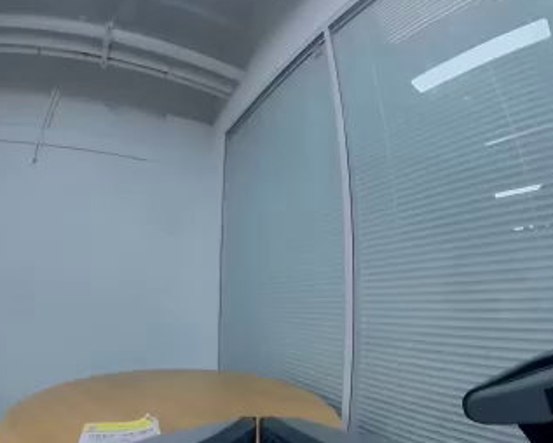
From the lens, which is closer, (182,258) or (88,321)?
(88,321)

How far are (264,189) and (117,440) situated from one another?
4.412 ft

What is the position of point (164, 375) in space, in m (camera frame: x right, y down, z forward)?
(-0.492, 0.655, 0.948)

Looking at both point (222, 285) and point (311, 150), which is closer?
point (311, 150)

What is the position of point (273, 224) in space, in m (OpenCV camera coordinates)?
(-0.018, 0.012, 1.391)

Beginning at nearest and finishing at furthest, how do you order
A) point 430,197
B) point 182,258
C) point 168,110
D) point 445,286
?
point 445,286 < point 430,197 < point 182,258 < point 168,110

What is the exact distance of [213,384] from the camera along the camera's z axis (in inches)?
34.45

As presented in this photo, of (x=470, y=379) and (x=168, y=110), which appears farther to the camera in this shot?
(x=168, y=110)

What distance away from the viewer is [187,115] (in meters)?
2.386

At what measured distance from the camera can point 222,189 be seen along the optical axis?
2.025 metres

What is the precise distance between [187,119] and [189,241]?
3.789ft

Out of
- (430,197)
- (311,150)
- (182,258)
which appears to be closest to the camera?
(430,197)

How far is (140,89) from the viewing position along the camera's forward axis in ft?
7.174

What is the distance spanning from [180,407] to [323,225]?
0.855 m

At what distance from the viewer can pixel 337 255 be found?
98.5 centimetres

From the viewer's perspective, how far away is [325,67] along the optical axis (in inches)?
51.16

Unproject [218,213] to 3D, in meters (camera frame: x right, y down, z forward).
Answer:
(-0.436, -0.068, 2.011)

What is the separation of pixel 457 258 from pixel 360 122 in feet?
2.100

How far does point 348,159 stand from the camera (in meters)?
1.031

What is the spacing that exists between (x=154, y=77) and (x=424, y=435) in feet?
10.035

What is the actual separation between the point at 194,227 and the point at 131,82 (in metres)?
1.459

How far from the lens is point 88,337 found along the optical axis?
1.398 m

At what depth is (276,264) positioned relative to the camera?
129.2cm
